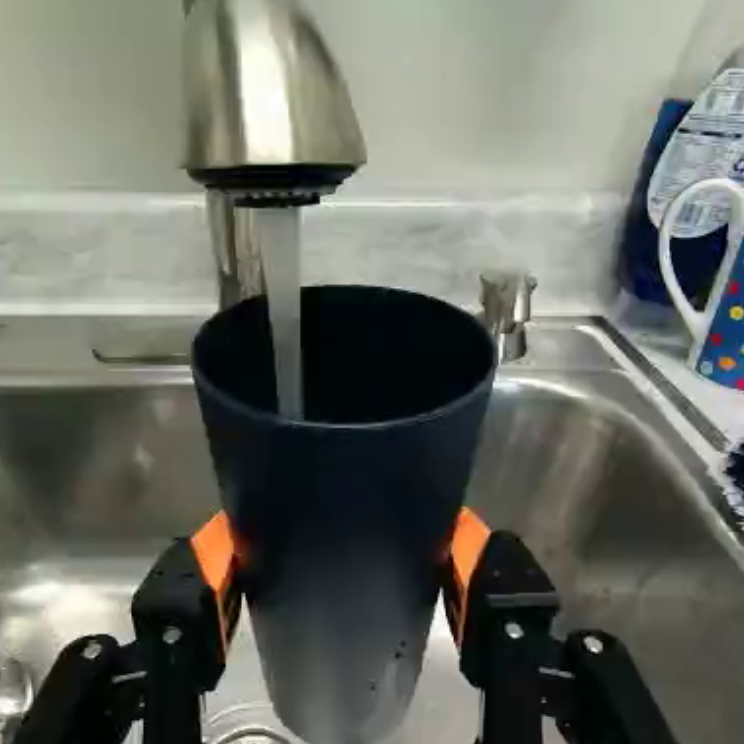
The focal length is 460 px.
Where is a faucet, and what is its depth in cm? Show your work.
Position in the image: (273, 138)
Edges: (187, 126), (344, 84)
Size in pixels = sqrt((344 - 187)^2 + (126 - 84)^2) = 163 px
Real size ≈ 4.2 cm
Depth = focal length * real size / size in pixels = 460 * 4.2 / 163 = 11.9 cm
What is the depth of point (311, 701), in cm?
14.3
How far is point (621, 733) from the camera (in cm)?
9.5
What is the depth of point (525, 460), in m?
0.338
